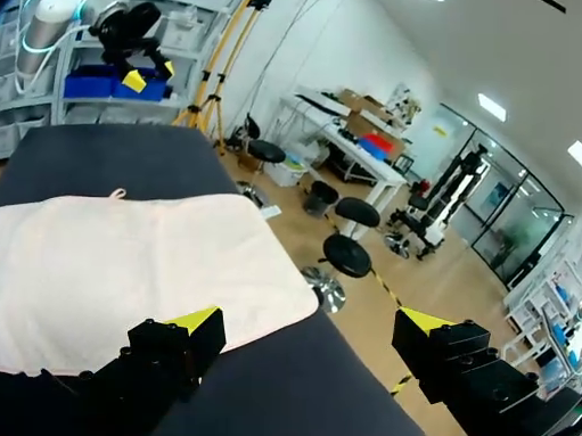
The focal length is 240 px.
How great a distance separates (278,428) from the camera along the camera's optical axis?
0.722ft

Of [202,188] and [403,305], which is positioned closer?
[202,188]

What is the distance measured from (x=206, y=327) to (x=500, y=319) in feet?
12.01

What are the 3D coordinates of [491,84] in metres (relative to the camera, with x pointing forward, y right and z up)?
(2.012, 2.644, 1.899)

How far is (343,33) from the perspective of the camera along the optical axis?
2.11m

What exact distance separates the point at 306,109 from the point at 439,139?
3.56 metres

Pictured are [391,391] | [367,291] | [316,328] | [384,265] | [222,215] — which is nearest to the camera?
[316,328]

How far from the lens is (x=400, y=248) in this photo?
7.557 feet

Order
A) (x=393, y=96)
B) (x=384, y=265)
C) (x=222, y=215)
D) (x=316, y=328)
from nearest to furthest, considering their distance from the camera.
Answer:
(x=316, y=328)
(x=222, y=215)
(x=384, y=265)
(x=393, y=96)

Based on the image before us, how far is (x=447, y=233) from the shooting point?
349.2 cm

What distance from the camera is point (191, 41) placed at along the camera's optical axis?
1.40 meters

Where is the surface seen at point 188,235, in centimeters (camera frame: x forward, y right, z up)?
(42.1, -19.3, -3.0)

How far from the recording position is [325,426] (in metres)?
0.24

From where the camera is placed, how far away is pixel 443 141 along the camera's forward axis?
13.155ft

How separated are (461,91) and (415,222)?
2.90 m

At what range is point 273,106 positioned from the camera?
2463 millimetres

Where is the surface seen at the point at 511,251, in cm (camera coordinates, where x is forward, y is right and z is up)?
(293.4, 397.4, -53.8)

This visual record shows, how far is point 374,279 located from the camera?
1.79 m

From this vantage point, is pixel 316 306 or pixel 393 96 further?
pixel 393 96

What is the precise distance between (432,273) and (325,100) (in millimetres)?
2094

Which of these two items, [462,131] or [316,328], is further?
[462,131]

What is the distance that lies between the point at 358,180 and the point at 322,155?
0.71 metres

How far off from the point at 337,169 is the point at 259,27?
2.03 meters
